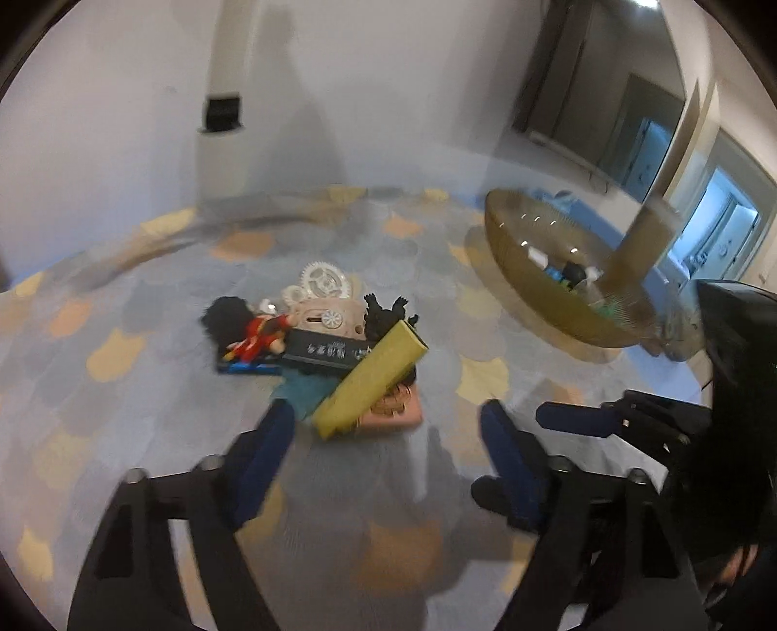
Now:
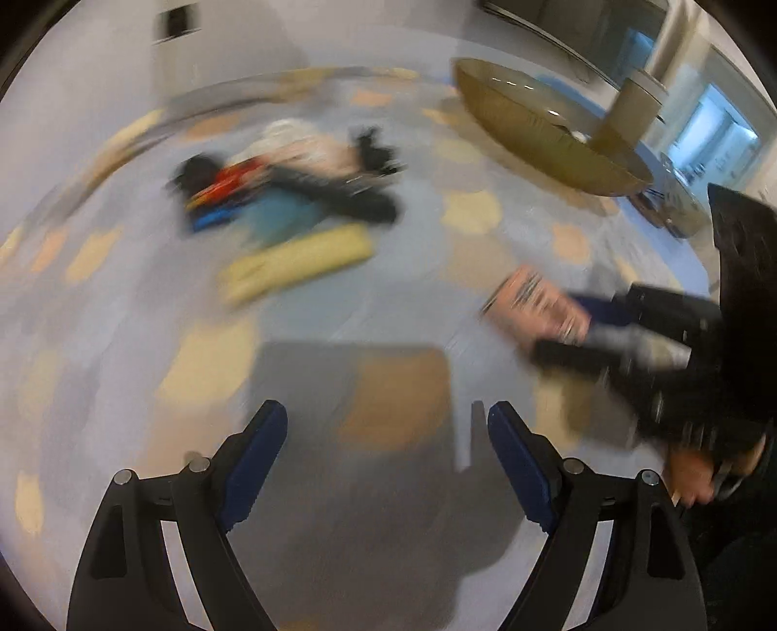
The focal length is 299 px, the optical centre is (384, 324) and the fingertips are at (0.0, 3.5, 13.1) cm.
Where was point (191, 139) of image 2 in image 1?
[226, 253]
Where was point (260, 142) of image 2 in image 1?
[293, 290]
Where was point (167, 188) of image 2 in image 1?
[196, 312]
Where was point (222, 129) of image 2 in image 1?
[257, 251]
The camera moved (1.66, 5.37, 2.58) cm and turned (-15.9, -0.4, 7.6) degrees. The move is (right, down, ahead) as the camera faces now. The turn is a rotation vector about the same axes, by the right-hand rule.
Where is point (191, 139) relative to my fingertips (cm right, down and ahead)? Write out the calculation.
Same point in image 1: (226, 253)
Lens distortion: too large to triangulate
Estimated depth ≈ 17.3 cm
Right of the camera ≈ -16.1 cm
Down from the camera ≈ -15.4 cm
From the fingertips = (right, down, depth) - fingertips = (-16.1, -15.4, 17.3) - (0.0, 3.5, 13.1) = (-16.1, -18.9, 4.2) cm
Between the fingers? no
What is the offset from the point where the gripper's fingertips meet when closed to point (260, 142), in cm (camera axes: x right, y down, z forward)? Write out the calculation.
Same point in image 1: (293, 290)
Lens distortion: too large to triangulate
Estimated depth ≈ 16.8 cm
Right of the camera ≈ -8.8 cm
Down from the camera ≈ -12.7 cm
From the fingertips = (right, down, depth) - fingertips = (-8.8, -12.7, 16.8) - (0.0, 3.5, 13.1) = (-8.8, -16.2, 3.7) cm
Between the fingers? no
